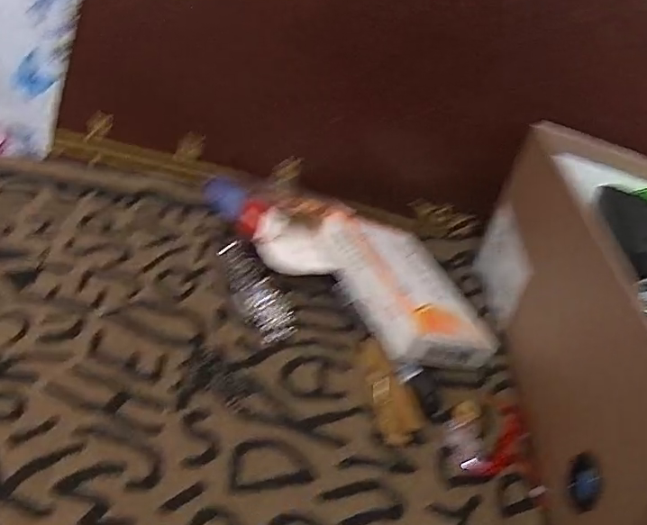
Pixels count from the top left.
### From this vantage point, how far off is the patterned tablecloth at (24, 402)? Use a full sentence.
From the lens, the patterned tablecloth at (24, 402) is about 28.7 cm away.

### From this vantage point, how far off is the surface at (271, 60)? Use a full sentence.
From the lens, the surface at (271, 60) is about 45.2 cm away.

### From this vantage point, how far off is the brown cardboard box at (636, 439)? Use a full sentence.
From the lens, the brown cardboard box at (636, 439) is about 22.5 cm away.

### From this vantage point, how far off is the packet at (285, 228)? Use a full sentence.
From the lens, the packet at (285, 228) is about 40.8 cm away.

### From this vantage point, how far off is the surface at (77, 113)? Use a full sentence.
From the lens, the surface at (77, 113) is about 48.1 cm away.

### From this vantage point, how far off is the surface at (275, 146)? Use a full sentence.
From the lens, the surface at (275, 146) is about 48.1 cm away.

